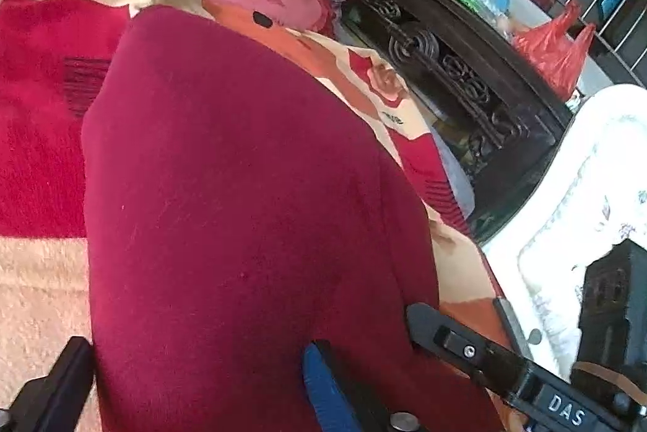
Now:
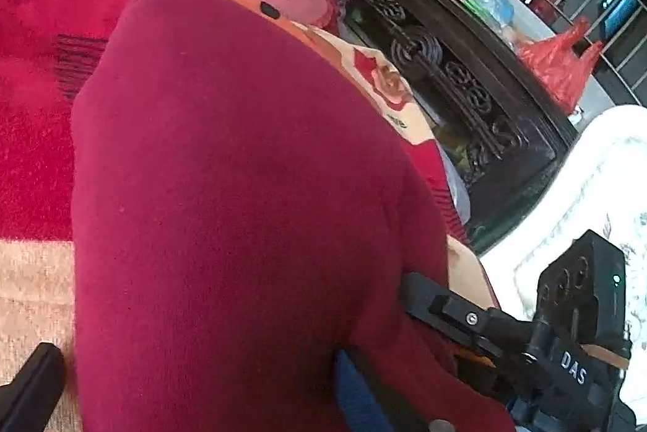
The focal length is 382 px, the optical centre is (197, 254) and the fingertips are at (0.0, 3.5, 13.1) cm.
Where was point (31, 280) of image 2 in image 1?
[52, 271]
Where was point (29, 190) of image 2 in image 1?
[49, 198]
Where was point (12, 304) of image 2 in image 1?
[36, 291]
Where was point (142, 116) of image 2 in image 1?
[139, 134]
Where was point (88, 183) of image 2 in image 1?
[97, 193]
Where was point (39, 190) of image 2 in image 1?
[57, 198]
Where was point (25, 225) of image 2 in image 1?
[46, 226]
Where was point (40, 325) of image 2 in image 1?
[60, 309]
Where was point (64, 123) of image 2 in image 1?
[75, 139]
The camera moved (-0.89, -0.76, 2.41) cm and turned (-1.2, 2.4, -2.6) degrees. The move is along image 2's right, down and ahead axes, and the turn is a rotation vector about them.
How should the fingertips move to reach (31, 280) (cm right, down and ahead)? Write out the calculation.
Match in image 1: (52, 271)
Lens distortion: small
Corrected for the turn = (52, 271) rotated by (1.2, -2.4, 2.6) degrees = (33, 256)
Parallax in y = 256 − 280 = -24 px
Pixels from centre = 256 − 254 = 2 px
Depth = (focal length × move down − pixels from centre × move ahead) / parallax = (382 × (-0.76) − 2 × 2.41) / (-24) = (-290.32 − 4.82) / (-24) = -295.14 / (-24) = 12.3 cm
Right of the camera ≈ -5.7 cm
Down from the camera ≈ 0.9 cm
From the fingertips = (right, down, depth) − fingertips = (-5.7, 0.9, 12.3) − (0.0, 3.5, 13.1) = (-5.7, -2.6, -0.8) cm
Between the fingers? no
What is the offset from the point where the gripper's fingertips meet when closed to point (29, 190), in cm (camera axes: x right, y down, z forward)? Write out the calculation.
Match in image 1: (49, 198)
Lens distortion: too large to triangulate
Depth ≈ 12.1 cm
Right of the camera ≈ -5.8 cm
Down from the camera ≈ -2.2 cm
From the fingertips = (right, down, depth) − fingertips = (-5.8, -2.2, 12.1) − (0.0, 3.5, 13.1) = (-5.8, -5.7, -1.0) cm
Between the fingers? no
